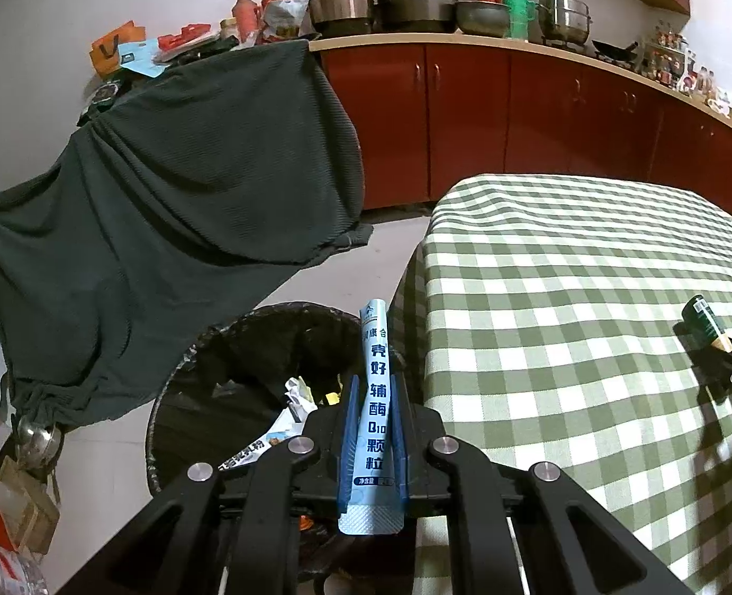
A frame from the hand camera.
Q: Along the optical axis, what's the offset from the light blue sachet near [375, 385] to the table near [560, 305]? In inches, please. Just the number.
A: 2.9
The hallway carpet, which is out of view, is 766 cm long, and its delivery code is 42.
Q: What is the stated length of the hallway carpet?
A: The stated length of the hallway carpet is 766 cm.
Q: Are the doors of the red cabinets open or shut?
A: The cabinet doors are shut.
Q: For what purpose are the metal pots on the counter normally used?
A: Cooking food
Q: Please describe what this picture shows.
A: A gripper holds a slender, light blue printed packet above a bin lined with a black bag, beside a surface covered with a checked cloth in a kitchen.
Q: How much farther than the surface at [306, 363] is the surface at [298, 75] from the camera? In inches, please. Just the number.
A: 22.3
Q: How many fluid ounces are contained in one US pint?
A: 16 US fluid ounces
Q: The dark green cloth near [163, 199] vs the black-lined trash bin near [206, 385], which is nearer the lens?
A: black-lined trash bin
